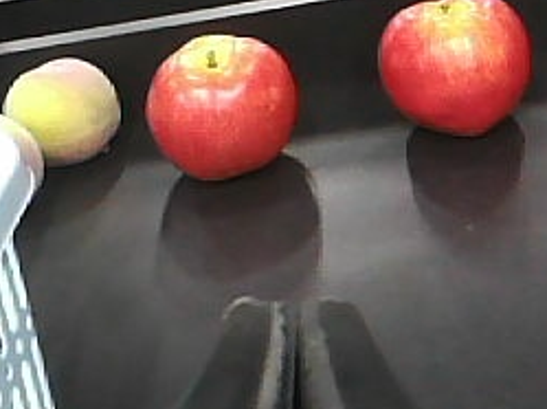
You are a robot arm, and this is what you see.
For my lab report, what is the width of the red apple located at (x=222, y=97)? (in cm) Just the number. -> 9.6
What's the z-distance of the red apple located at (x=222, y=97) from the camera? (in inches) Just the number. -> 26.5
